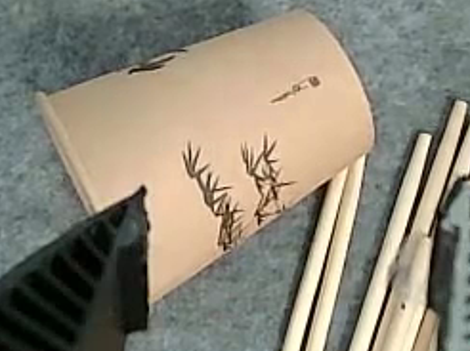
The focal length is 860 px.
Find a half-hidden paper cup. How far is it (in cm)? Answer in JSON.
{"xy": [237, 123], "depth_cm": 24.4}
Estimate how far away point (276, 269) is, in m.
0.286
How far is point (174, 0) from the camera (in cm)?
32.4
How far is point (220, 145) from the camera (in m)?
0.241
